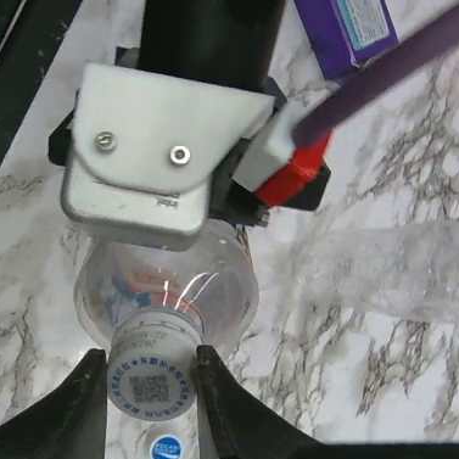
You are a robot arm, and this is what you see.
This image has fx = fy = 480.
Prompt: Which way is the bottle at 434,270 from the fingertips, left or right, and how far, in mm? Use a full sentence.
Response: The left/right displacement of the bottle at 434,270 relative to the tool tip is 154 mm right.

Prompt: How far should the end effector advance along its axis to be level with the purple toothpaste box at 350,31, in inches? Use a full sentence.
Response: The forward offset of the purple toothpaste box at 350,31 from the gripper's fingertips along the approach axis is 12.5 in.

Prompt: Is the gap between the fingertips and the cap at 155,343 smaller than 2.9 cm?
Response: yes

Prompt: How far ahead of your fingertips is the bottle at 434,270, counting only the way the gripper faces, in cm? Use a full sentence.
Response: Ignoring sideways offset, the bottle at 434,270 is ahead of the fingertips along the approach axis by 10.1 cm.

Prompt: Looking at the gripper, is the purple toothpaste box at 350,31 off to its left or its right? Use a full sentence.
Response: Aligning the TCP with the purple toothpaste box at 350,31 requires a shift to the right.

